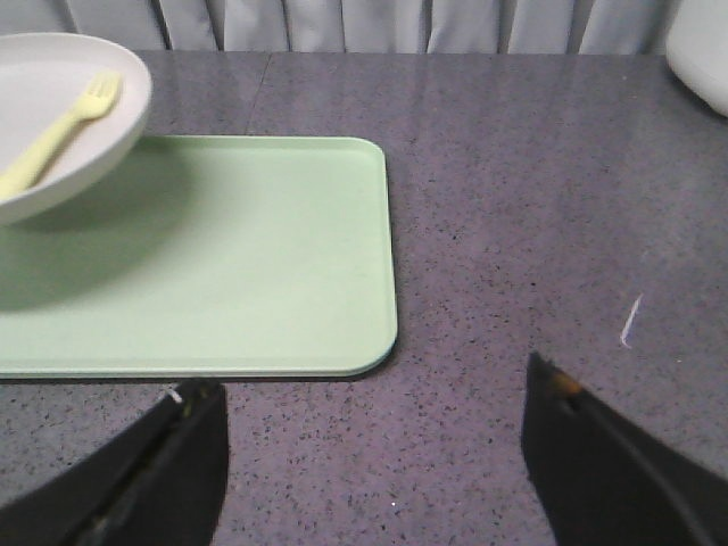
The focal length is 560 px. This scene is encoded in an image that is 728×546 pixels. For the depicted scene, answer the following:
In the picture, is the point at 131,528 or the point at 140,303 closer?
the point at 131,528

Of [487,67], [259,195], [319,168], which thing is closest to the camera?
[259,195]

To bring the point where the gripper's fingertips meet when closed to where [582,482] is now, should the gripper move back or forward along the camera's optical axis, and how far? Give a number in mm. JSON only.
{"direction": "back", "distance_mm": 28}

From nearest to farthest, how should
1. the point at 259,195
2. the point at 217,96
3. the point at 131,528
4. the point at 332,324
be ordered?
1. the point at 131,528
2. the point at 332,324
3. the point at 259,195
4. the point at 217,96

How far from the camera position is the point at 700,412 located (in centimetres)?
31.3

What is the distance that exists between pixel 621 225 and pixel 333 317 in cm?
24.1

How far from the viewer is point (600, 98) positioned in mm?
602

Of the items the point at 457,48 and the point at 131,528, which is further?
the point at 457,48

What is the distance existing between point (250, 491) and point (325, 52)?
1.810ft

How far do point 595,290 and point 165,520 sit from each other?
35.3 centimetres

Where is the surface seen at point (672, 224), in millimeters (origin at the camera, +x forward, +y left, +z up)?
(438, -242, 27)

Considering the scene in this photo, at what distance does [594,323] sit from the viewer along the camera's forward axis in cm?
36.2

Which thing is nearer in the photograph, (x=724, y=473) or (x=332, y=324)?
(x=724, y=473)

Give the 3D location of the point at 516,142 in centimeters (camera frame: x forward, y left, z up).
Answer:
(53.2, -14.8, 11.1)

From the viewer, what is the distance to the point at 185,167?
489mm

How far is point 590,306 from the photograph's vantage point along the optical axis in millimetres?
373

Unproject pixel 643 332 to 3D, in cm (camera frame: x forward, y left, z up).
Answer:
(35.6, -17.8, -4.6)

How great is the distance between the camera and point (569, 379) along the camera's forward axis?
4.19 inches

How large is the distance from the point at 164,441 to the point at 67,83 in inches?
17.38

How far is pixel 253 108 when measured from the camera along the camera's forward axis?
22.80 inches

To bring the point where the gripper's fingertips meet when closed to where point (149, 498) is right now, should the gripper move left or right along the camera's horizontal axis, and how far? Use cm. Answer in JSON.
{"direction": "left", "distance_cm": 3.3}

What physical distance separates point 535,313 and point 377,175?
0.186 m

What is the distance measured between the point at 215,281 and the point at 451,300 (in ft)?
0.529

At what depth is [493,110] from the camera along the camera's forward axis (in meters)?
0.581

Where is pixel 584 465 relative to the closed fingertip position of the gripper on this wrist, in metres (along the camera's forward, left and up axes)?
(-0.029, -0.032, 0.000)

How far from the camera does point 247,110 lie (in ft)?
1.894

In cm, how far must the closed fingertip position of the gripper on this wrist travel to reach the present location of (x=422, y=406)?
20.7
